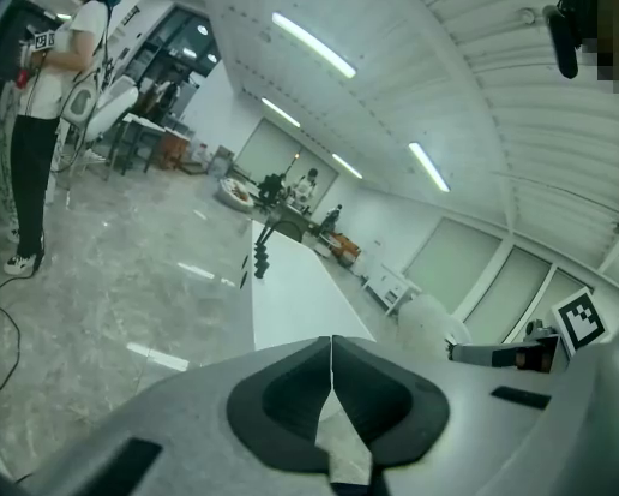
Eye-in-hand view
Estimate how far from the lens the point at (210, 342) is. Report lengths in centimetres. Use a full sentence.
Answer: The distance from the camera to the point at (210, 342) is 97.8 cm.
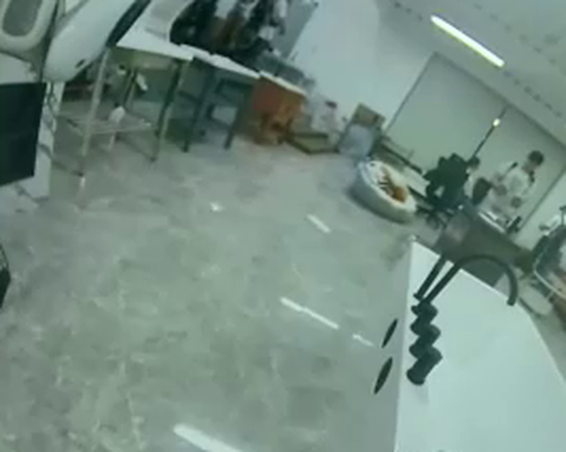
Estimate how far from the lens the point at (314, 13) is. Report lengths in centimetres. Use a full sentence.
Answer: The distance from the camera to the point at (314, 13) is 595.4 cm.
